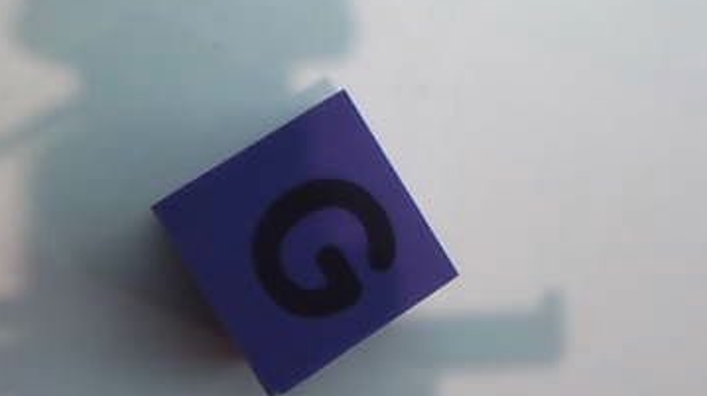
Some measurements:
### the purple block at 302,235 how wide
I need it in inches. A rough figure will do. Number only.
2

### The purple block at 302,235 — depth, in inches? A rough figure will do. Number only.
8

